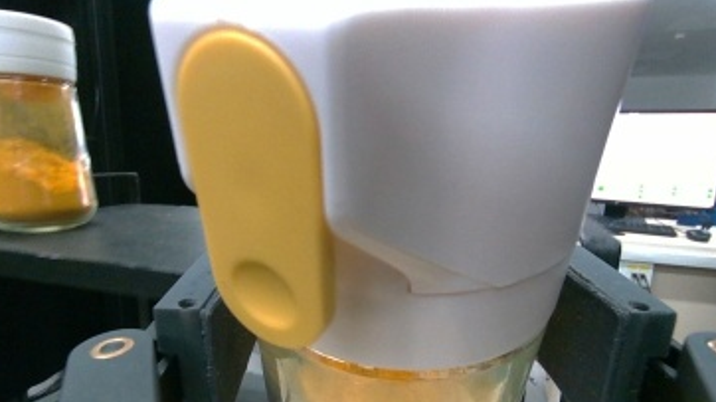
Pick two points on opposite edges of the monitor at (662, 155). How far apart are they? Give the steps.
Physical size ≈ 33.0 cm
Edges: (659, 205), (665, 114)
Size in pixels = √((665 - 659)² + (205 - 114)²) = 91 px
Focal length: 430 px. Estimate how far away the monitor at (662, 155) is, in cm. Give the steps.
Distance from the camera = focal length × physical size / size in pixels = 430 × 33.0 / 91 = 155.9 cm
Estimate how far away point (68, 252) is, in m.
0.218
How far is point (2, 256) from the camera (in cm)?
22.2
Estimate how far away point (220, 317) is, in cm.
7.7
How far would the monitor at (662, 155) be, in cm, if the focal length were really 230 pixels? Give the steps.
Distance from the camera = focal length × physical size / size in pixels = 230 × 33.0 / 91 = 83.4 cm
